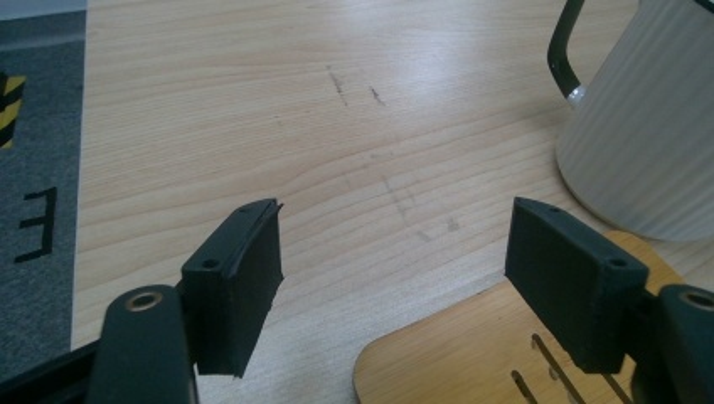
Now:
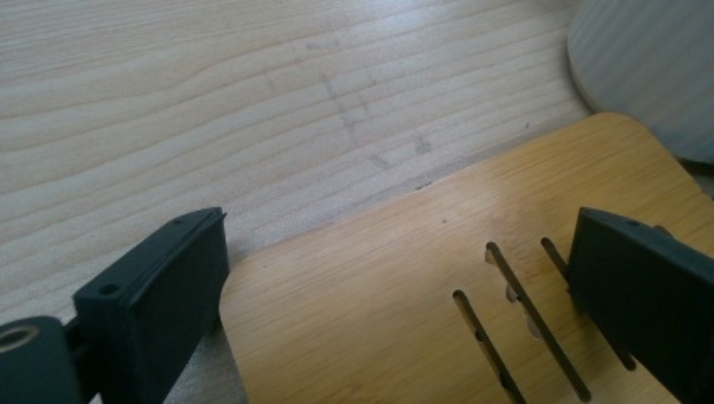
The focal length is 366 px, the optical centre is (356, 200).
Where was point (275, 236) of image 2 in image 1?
[355, 285]
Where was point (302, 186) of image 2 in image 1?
[371, 252]
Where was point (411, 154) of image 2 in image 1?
[445, 231]
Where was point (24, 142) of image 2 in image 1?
[196, 220]
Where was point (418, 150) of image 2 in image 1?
[450, 228]
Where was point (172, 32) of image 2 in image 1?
[282, 147]
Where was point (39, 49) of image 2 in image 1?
[202, 160]
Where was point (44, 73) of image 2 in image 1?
[205, 175]
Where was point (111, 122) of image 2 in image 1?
hidden
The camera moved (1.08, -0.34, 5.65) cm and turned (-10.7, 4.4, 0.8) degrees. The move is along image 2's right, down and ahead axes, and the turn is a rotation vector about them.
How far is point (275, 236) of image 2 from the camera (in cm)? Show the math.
Same point in image 1: (355, 285)
Lens distortion: small
With the camera's turn undone = (355, 285) rotated by (10.7, -4.4, -0.8) degrees = (328, 215)
Disparity in x = 328 - 275 = 53 px
Pixels from centre = 328 - 356 = -28 px
Depth = (focal length × move right - pixels from centre × move ahead) / disparity = (366 × 1.08 - (-28) × 5.65) / 53 = (395.28 - (-158.2)) / 53 = 553.48 / 53 = 10.4 cm
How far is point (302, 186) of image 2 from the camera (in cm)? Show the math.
Same point in image 1: (371, 252)
Lens distortion: small
With the camera's turn undone = (371, 252) rotated by (10.7, -4.4, -0.8) degrees = (343, 183)
Disparity in x = 343 - 302 = 41 px
Pixels from centre = 343 - 356 = -13 px
Depth = (focal length × move right - pixels from centre × move ahead) / disparity = (366 × 1.08 - (-13) × 5.65) / 41 = (395.28 - (-73.45)) / 41 = 468.73 / 41 = 11.4 cm
